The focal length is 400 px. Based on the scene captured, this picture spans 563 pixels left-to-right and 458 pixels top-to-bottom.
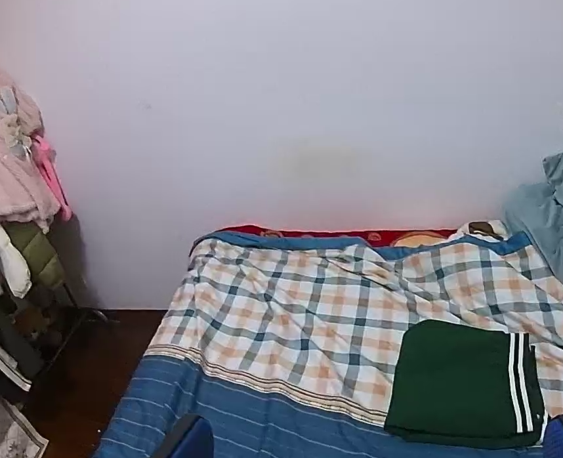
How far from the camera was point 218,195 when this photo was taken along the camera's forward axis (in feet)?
4.638

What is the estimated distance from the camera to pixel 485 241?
1006mm

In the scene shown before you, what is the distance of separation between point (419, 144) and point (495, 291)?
49.6 centimetres

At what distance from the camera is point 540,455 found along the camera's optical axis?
0.532 meters

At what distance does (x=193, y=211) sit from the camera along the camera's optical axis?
1.480m

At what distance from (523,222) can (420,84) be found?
484mm

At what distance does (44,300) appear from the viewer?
187.2 cm

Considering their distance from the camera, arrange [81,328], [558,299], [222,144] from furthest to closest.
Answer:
[81,328]
[222,144]
[558,299]

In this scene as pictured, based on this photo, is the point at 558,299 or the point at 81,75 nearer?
the point at 558,299

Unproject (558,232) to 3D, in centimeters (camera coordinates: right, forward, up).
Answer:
(70.5, 86.3, 1.4)

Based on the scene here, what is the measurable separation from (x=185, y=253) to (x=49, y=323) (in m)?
0.962

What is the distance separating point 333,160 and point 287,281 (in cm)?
40.1

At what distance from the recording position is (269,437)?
2.392 feet

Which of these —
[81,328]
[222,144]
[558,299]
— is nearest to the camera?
[558,299]

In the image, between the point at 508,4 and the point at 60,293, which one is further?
the point at 60,293

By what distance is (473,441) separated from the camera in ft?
1.968

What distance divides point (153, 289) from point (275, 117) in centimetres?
98.8

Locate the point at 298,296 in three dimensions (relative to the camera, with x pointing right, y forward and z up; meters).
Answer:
(0.045, 1.086, -0.182)

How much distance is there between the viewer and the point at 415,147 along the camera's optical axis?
113.9 cm

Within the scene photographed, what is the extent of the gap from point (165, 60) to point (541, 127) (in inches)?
46.14

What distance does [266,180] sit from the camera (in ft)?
4.377

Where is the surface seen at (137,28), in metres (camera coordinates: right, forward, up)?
(-0.504, 1.159, 0.665)

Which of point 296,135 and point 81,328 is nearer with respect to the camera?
point 296,135
